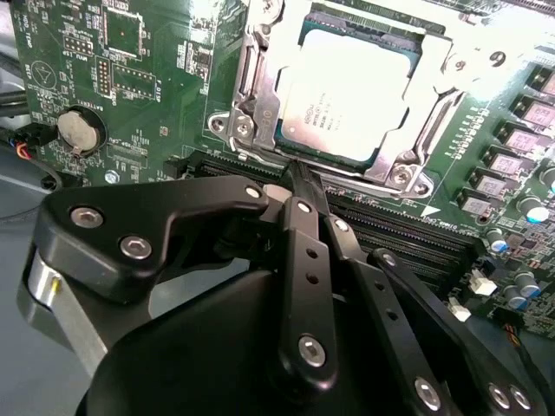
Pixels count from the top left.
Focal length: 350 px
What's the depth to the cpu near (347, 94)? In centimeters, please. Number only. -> 13
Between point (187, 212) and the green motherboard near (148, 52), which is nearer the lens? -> point (187, 212)
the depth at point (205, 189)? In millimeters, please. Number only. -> 103
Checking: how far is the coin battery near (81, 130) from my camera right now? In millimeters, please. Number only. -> 163
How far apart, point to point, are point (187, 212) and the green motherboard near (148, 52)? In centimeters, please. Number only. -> 9
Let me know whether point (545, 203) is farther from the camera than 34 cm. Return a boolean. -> False
